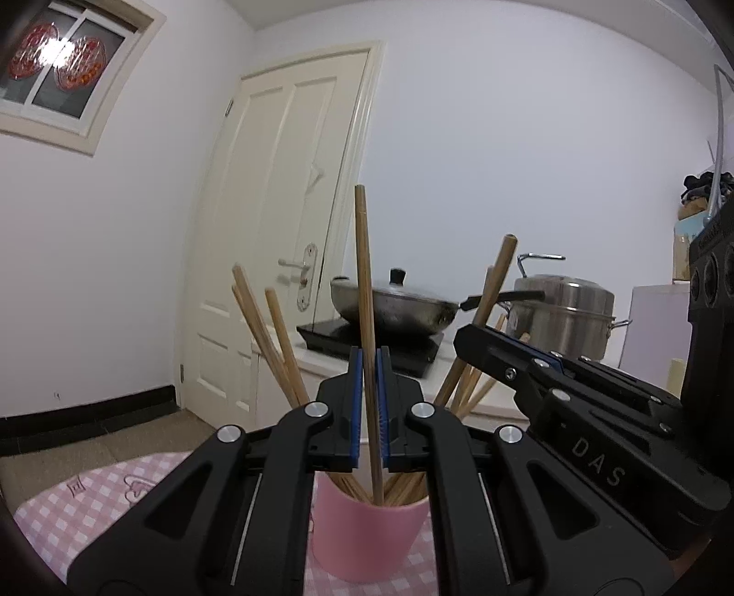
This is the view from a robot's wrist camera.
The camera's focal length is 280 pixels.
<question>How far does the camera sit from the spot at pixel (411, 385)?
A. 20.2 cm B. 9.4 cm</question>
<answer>B</answer>
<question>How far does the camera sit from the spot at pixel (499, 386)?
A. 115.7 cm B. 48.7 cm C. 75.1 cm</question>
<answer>B</answer>
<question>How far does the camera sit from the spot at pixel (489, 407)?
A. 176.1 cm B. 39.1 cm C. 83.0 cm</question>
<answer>B</answer>
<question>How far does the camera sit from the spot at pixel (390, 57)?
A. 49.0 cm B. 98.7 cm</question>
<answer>B</answer>
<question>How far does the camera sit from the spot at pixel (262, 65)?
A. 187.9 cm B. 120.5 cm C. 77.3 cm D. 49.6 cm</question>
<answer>B</answer>
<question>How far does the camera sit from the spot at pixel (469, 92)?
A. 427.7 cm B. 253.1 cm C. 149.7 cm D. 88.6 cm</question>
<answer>D</answer>
